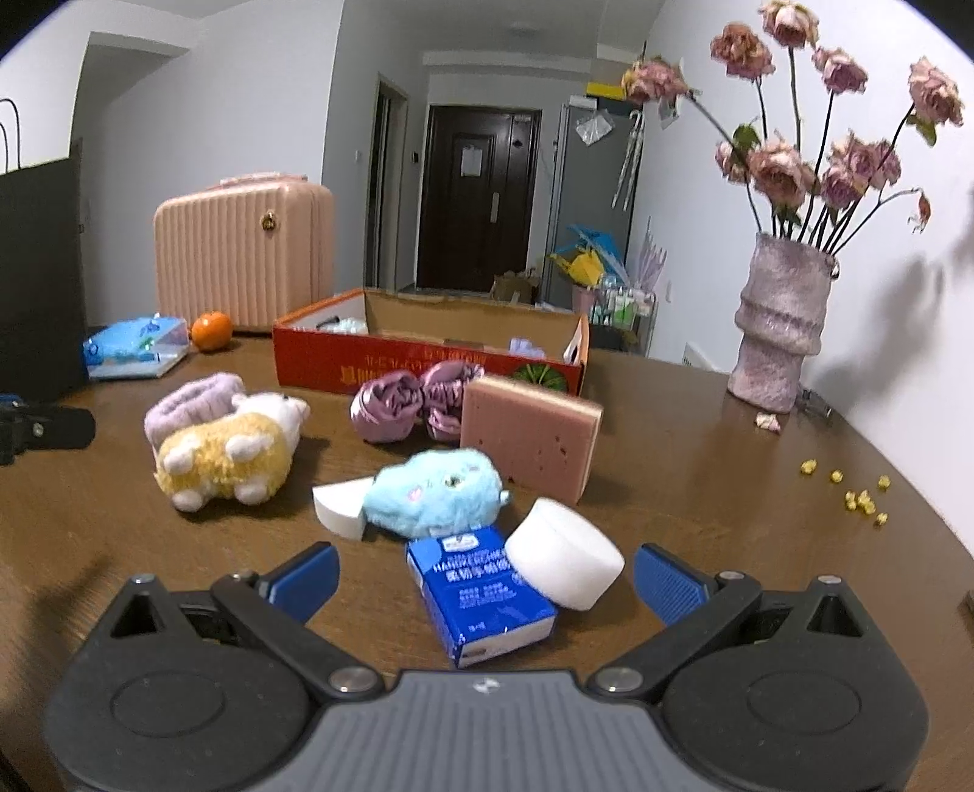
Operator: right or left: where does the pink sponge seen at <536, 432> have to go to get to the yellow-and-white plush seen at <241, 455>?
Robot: Left.
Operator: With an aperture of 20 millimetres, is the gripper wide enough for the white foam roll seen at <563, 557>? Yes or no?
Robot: No.
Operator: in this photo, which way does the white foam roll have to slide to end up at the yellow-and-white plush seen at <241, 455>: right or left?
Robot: Left.
